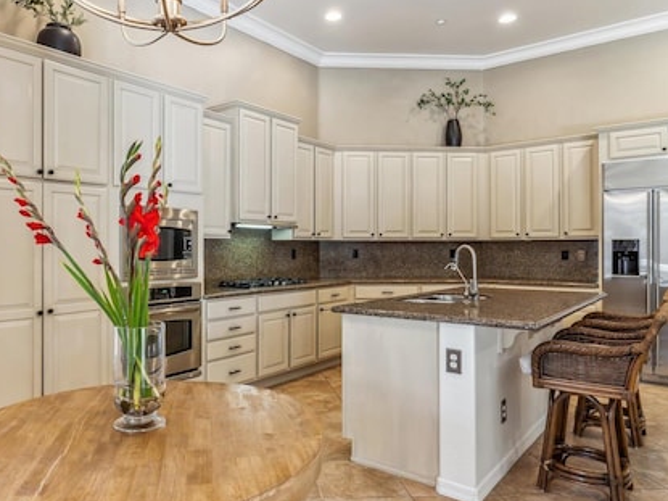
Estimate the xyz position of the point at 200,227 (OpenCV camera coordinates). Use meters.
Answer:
(-1.02, -0.17, 3.84)

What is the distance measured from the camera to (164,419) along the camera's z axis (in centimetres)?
133

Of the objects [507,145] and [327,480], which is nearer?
[327,480]

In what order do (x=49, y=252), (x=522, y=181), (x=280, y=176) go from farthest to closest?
(x=522, y=181)
(x=280, y=176)
(x=49, y=252)

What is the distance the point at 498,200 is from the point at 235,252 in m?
2.99

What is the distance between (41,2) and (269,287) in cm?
268

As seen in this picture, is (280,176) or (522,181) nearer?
(280,176)

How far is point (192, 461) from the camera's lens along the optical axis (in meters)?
1.09

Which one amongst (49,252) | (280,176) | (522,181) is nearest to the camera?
(49,252)

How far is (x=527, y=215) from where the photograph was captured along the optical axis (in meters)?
5.83

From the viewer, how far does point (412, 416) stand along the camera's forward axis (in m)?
2.79

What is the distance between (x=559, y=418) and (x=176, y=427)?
7.27 ft

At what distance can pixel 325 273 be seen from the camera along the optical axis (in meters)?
6.14

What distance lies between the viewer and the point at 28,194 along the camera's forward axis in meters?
2.54

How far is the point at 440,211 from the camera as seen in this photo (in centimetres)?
601

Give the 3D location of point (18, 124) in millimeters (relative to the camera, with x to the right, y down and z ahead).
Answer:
(-1669, -667, 2549)

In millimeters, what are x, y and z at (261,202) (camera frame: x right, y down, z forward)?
(-669, -436, 4637)

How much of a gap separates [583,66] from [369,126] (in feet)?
7.44

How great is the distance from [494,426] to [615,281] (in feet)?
9.42

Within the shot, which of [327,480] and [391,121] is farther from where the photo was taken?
[391,121]

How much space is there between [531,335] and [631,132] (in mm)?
2839

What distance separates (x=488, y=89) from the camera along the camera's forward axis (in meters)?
6.39

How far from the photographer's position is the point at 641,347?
2.46 meters
